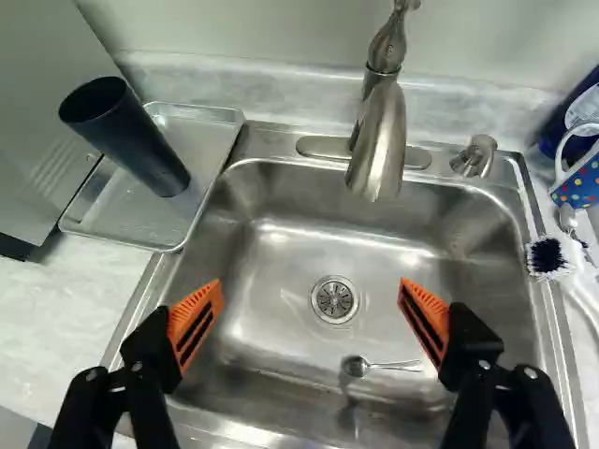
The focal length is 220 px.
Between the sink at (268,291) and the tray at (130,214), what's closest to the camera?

Closer: the tray

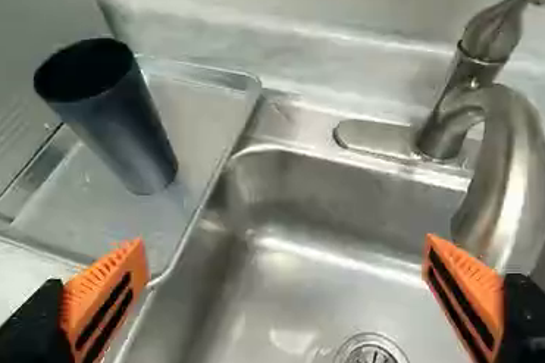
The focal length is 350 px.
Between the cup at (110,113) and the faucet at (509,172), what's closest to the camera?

Closer: the faucet

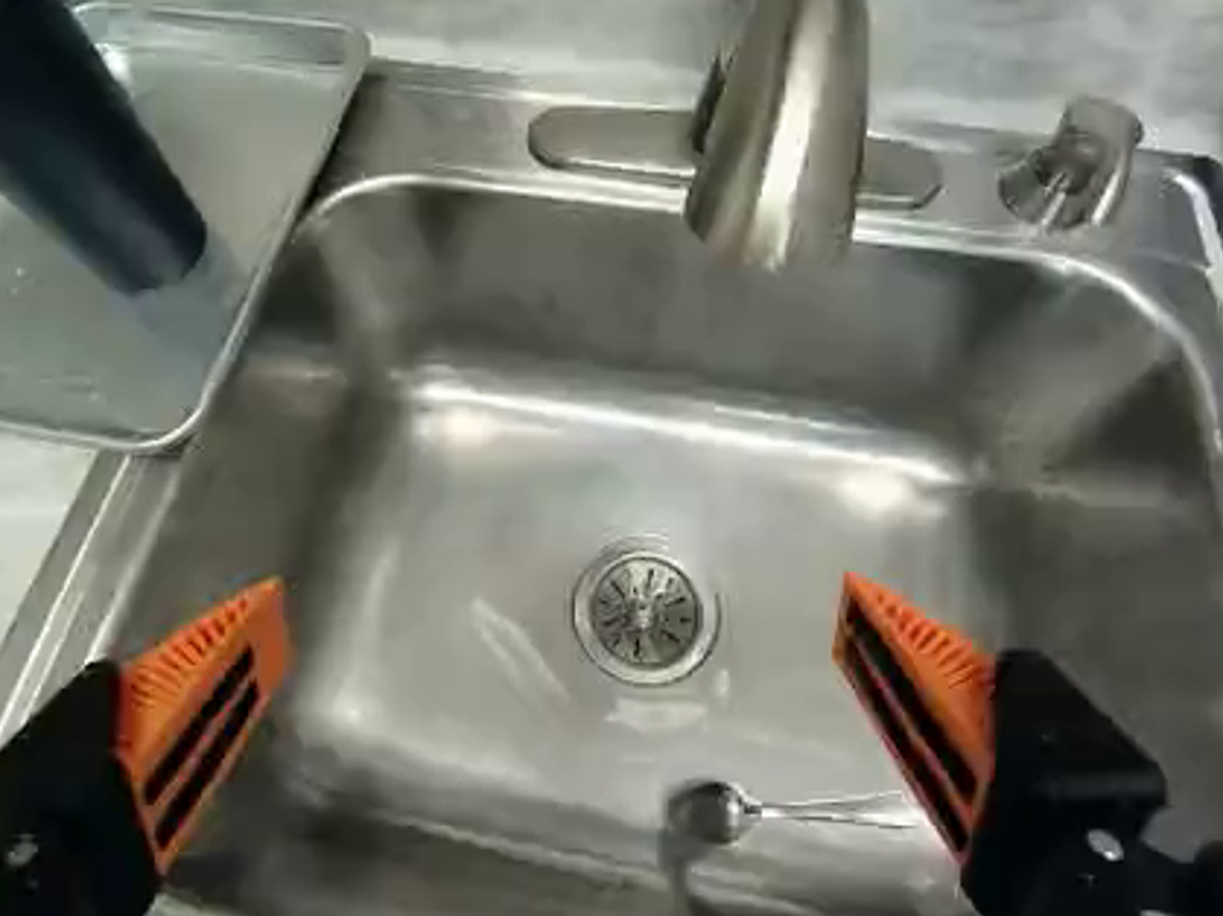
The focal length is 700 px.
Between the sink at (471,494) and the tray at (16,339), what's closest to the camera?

Closer: the tray

